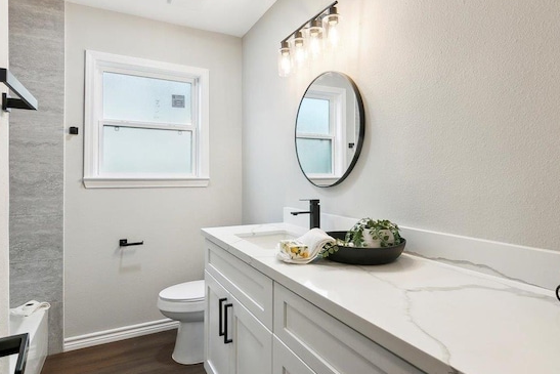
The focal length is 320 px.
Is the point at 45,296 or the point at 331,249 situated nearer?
the point at 331,249

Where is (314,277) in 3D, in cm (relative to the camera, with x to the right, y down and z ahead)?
(11, 28, 100)

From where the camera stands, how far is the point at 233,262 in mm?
1472

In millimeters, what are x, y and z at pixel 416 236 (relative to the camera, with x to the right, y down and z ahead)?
(532, 190, 1239)

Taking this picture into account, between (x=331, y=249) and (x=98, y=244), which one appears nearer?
(x=331, y=249)

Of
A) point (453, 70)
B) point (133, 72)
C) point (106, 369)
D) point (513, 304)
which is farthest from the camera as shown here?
point (133, 72)

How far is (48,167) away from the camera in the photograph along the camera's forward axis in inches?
89.0

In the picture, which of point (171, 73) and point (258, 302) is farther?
point (171, 73)

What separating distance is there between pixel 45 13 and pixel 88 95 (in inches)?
23.4

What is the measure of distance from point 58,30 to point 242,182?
1.75 meters

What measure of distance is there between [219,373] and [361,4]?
196cm

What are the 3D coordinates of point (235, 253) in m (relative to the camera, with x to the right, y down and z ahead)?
(-0.19, 0.29, 1.41)

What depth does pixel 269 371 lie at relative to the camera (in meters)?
1.13

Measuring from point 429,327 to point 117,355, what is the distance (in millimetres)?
2355

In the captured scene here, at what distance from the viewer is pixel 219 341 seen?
1673 millimetres

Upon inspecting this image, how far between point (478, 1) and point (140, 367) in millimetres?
2623

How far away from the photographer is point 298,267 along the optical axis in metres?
1.10

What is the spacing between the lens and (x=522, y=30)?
2.98ft

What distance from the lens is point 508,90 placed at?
95 cm

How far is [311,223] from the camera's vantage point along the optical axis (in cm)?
168

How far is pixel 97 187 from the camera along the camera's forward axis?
2427 mm

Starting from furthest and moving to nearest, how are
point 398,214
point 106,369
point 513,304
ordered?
point 106,369 > point 398,214 > point 513,304

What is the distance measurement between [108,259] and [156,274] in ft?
1.22
